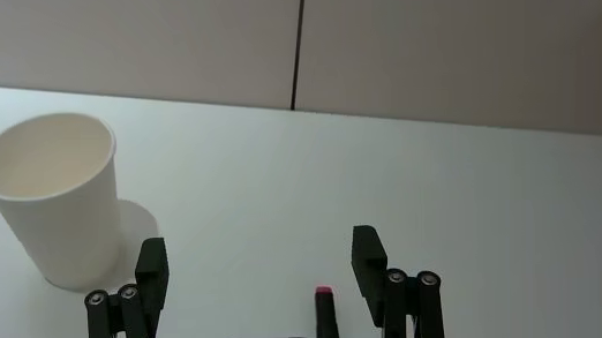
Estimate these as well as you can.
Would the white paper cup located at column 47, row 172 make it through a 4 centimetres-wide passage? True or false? False
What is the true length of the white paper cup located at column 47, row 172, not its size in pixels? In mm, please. Around 128 millimetres
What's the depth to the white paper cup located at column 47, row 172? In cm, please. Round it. Around 34 centimetres
